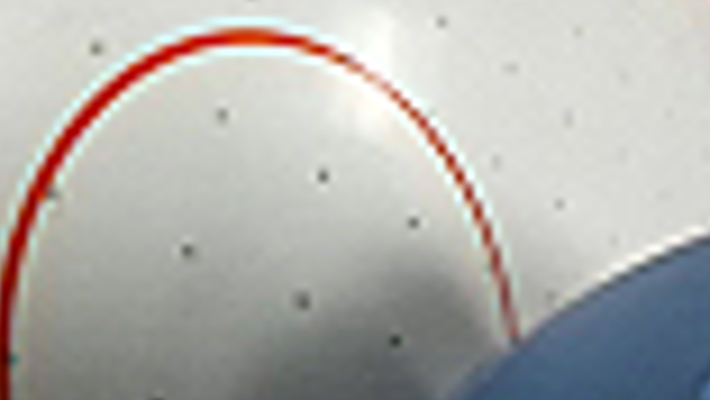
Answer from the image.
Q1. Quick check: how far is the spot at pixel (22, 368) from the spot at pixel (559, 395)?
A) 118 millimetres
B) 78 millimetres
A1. B) 78 millimetres

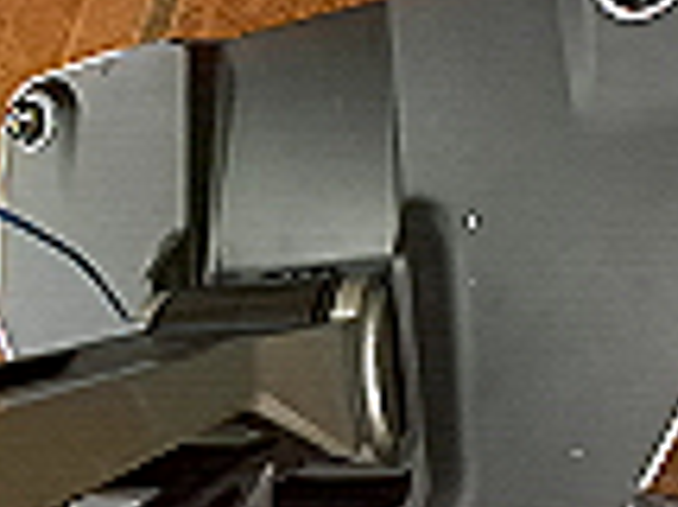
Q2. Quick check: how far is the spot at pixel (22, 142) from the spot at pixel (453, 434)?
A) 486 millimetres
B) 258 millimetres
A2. A) 486 millimetres

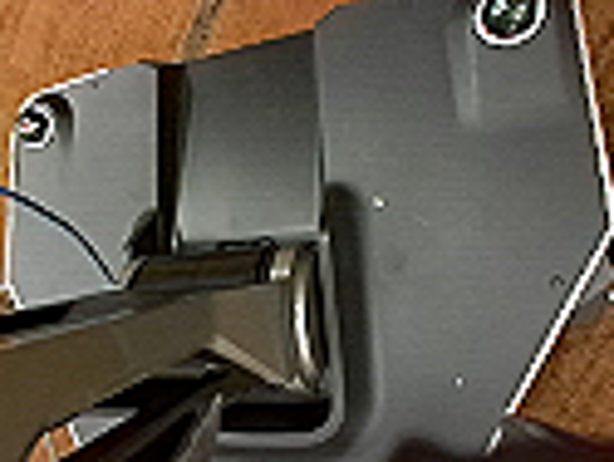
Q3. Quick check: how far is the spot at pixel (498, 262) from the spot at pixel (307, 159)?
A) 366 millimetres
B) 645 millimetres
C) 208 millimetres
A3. C) 208 millimetres

